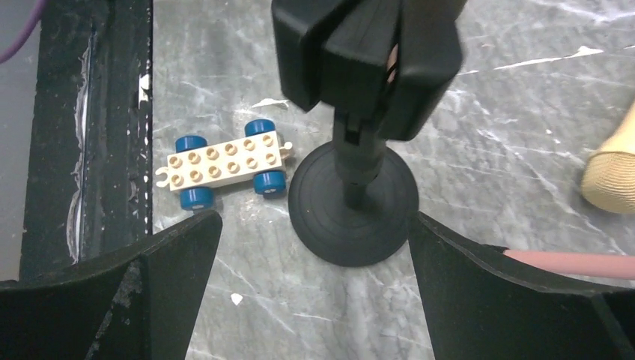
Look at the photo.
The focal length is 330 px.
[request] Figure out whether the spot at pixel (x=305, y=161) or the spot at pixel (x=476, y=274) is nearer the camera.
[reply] The spot at pixel (x=476, y=274) is closer.
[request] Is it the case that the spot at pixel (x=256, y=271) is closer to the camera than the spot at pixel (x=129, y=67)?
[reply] yes
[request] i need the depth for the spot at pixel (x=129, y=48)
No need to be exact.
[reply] The spot at pixel (x=129, y=48) sits about 337 mm away.
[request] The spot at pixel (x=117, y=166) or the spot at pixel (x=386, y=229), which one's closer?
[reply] Going with the spot at pixel (x=386, y=229).
